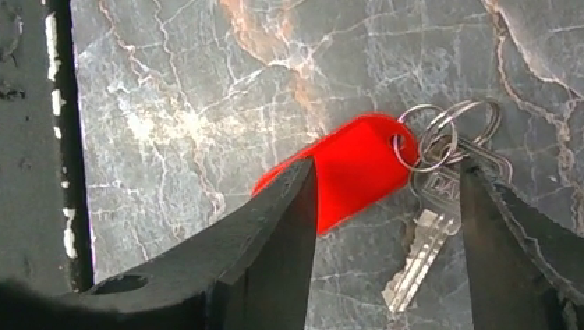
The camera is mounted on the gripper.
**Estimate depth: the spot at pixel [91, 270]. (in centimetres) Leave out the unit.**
19.1

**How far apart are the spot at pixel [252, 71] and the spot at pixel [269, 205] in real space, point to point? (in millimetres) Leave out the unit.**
58

